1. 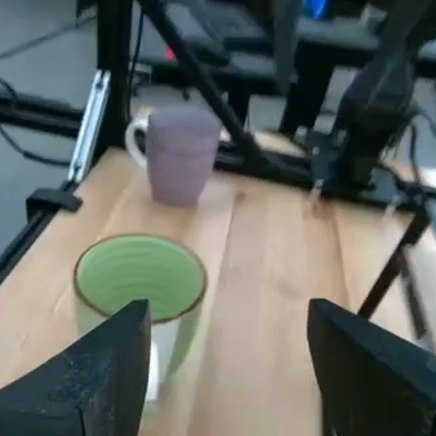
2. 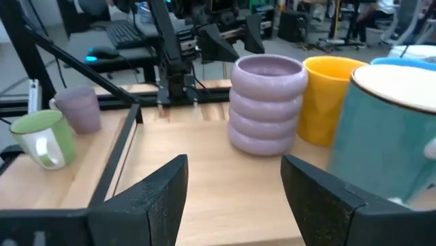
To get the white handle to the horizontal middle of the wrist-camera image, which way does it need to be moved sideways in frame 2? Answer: left
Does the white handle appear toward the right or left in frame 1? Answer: left
